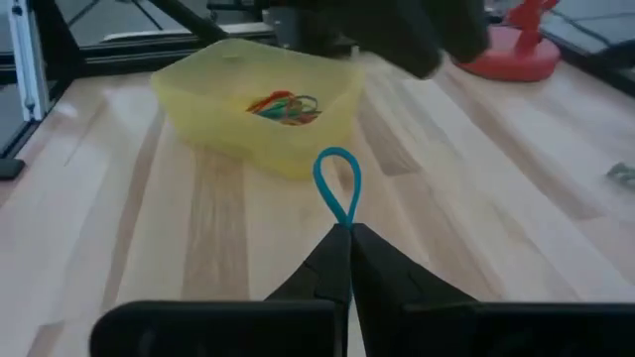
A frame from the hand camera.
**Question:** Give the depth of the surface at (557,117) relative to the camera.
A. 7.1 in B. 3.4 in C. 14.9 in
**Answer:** C.

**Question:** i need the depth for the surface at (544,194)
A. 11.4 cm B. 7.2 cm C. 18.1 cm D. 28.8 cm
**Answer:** D.

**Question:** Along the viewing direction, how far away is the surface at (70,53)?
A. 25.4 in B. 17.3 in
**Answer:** B.

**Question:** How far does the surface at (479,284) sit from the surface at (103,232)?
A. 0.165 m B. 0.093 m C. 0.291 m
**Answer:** C.

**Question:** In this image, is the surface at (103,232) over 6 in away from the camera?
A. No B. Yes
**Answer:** B.

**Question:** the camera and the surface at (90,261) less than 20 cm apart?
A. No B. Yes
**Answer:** A.

